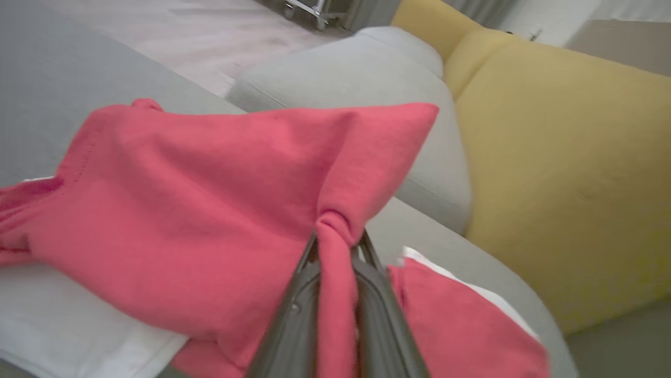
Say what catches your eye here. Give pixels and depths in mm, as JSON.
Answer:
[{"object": "red-and-white garment", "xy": [209, 179], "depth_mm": 113}]

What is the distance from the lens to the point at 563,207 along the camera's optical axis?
39.8cm

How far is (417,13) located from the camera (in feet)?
6.890

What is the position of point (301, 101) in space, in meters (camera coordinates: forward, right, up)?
(0.481, -0.065, 0.203)

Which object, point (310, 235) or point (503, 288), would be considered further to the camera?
point (503, 288)

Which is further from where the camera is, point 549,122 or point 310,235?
point 549,122

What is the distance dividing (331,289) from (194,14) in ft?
6.380

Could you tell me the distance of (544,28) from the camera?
4.953 ft

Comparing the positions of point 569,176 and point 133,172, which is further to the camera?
point 569,176

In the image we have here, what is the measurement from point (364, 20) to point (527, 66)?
2776mm

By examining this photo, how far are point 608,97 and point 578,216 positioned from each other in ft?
0.684

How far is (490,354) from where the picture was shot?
0.184 meters

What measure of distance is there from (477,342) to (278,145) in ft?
0.633

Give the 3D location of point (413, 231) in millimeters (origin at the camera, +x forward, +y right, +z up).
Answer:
(317, 95, -27)

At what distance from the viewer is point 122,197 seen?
118mm

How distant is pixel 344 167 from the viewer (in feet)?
0.304

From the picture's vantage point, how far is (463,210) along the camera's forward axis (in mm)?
518

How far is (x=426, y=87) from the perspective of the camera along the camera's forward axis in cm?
92.6
